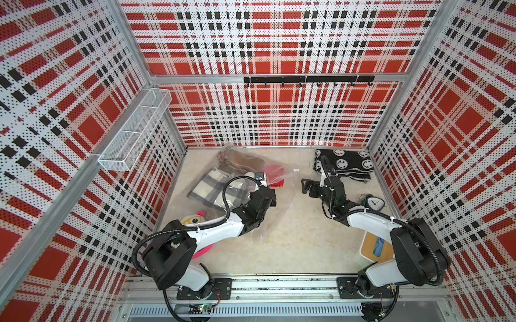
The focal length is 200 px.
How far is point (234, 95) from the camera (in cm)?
100.5
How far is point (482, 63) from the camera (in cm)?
61.5
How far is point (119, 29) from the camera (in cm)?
74.6
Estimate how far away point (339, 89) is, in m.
0.989
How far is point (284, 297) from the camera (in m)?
0.742
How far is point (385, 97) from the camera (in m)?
1.014
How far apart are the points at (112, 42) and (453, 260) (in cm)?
148.4
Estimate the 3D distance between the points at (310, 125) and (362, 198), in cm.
50.4
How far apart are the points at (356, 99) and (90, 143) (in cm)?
113.8
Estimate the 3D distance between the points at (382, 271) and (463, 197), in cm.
40.6
